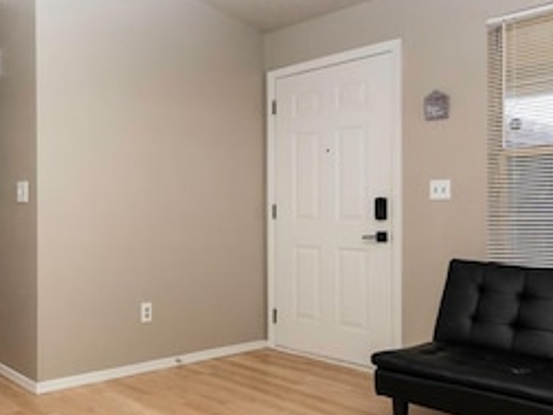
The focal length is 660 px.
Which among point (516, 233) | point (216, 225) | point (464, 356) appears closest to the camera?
point (464, 356)

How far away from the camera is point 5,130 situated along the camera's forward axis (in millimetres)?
3917

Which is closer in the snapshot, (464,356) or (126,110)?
(464,356)

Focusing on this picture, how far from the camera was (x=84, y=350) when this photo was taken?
3.92 m

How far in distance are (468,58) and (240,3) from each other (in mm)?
1501

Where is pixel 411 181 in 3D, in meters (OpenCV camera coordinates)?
(0.77, -0.18, 4.33)

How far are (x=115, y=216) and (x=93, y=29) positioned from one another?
1185 millimetres

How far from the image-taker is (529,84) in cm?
392

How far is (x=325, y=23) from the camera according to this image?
15.4ft

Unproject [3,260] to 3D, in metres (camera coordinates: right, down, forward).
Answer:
(-1.73, 0.35, 3.97)

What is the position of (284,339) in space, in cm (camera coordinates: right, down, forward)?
(1, 94, 503)

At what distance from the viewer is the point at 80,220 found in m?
3.85

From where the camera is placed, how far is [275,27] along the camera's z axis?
4956 millimetres

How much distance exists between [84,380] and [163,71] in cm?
205

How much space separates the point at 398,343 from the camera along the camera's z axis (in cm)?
441

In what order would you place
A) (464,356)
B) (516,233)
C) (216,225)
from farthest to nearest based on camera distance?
(216,225), (516,233), (464,356)

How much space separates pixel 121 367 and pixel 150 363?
0.73ft

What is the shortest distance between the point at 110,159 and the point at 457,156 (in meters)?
2.04

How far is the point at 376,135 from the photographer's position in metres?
4.47

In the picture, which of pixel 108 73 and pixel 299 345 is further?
pixel 299 345

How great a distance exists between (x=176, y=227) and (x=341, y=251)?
111cm

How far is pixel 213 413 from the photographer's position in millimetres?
3541
